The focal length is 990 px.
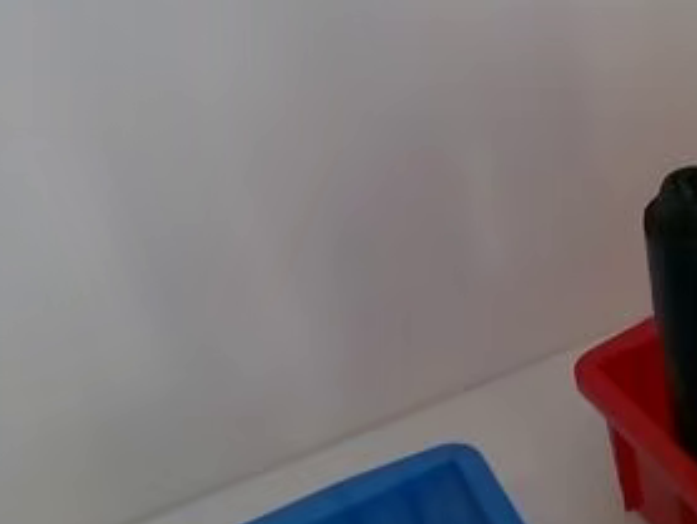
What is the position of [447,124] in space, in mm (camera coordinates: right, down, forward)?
(44, -61, 437)

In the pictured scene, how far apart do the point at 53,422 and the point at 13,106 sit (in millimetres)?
136

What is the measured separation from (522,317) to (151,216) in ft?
0.61

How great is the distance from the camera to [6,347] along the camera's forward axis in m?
0.42

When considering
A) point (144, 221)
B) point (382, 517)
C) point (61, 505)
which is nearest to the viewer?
point (382, 517)

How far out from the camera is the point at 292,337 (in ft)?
1.50

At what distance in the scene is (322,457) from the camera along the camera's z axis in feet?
1.61

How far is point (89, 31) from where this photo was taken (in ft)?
1.26

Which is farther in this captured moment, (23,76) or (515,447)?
(515,447)

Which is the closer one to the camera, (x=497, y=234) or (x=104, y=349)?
(x=104, y=349)

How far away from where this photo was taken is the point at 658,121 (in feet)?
1.52

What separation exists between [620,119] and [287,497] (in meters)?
0.24

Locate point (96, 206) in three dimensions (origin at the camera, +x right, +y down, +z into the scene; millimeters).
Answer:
(-97, -22, 410)

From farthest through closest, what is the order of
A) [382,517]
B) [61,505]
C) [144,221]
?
[61,505] → [144,221] → [382,517]

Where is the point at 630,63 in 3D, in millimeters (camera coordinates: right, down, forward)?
(131, -93, 448)

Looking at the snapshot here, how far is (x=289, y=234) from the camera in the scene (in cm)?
43.6

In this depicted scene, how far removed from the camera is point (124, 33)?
0.39 metres

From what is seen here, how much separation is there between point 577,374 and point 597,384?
1.2cm

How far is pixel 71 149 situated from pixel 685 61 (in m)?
0.28

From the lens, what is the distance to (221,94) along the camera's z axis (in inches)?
16.00

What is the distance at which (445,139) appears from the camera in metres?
0.44

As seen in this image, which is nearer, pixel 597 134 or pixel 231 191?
pixel 231 191

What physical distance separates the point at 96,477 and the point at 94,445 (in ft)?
0.06
